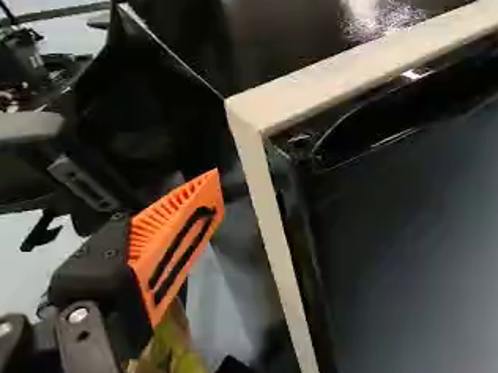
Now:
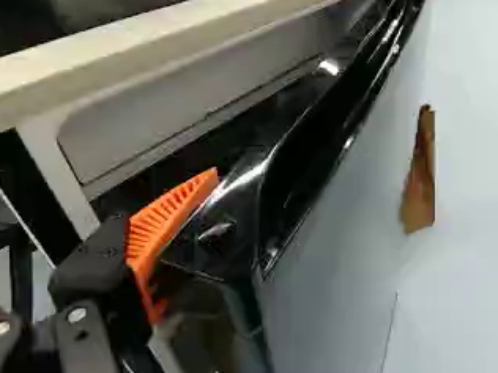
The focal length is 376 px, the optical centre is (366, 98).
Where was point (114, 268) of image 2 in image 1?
on the gripper
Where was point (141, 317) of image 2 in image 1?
on the gripper
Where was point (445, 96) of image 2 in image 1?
out of view
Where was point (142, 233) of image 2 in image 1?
on the gripper
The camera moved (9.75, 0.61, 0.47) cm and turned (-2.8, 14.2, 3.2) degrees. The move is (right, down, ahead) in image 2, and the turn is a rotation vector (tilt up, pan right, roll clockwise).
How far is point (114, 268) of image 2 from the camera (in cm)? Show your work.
Match in image 1: it moves with the camera, so can't triangulate
Depth: about 11.1 cm
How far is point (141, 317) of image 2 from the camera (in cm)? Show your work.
Match in image 1: it moves with the camera, so can't triangulate
Depth: about 11.9 cm
